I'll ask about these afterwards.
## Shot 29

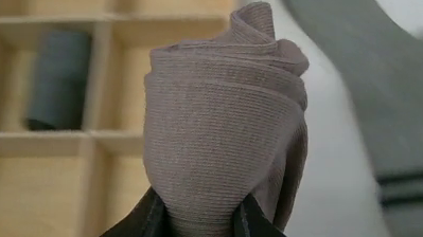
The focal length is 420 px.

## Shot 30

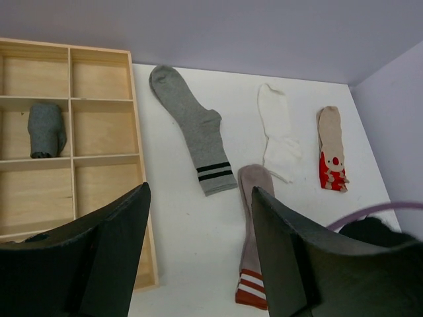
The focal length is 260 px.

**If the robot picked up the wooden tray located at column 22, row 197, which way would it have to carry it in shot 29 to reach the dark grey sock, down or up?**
up

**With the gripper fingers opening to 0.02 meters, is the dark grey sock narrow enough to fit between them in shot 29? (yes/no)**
no

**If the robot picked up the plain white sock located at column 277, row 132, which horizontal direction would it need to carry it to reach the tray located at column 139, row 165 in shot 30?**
left

